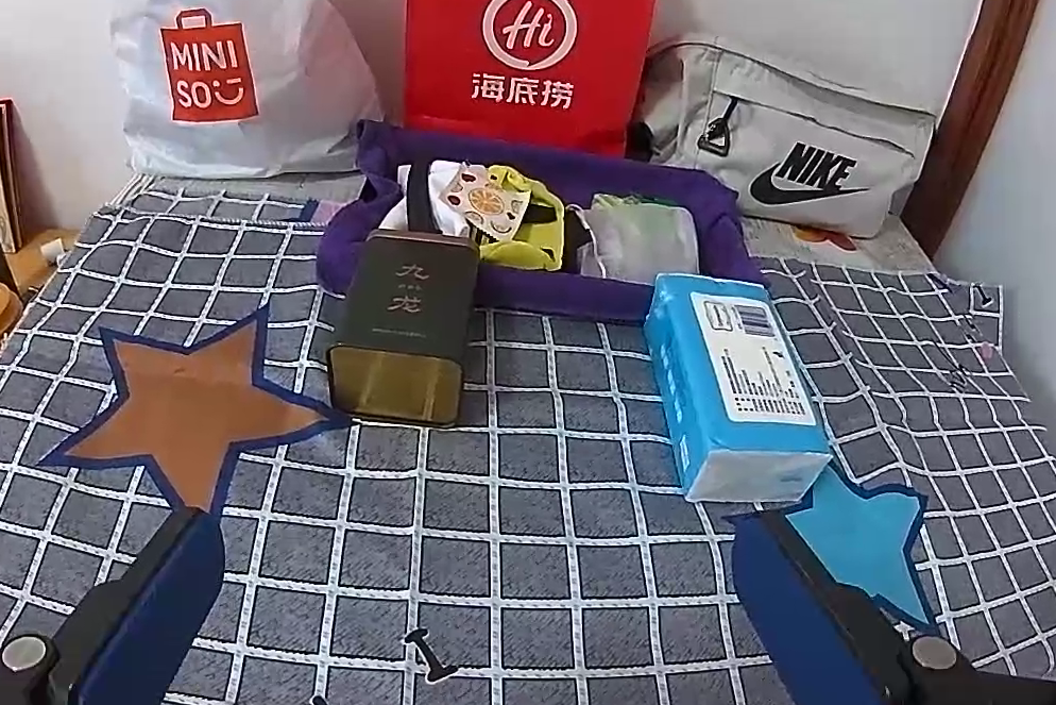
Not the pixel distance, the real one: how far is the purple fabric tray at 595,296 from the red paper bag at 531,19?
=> ~0.268 m
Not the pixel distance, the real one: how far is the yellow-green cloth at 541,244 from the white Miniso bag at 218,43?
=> ~0.313 m
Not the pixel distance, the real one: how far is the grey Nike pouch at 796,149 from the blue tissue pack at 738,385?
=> ~0.351 m
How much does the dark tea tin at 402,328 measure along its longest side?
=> ~0.127 m
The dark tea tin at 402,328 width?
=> ~0.076 m
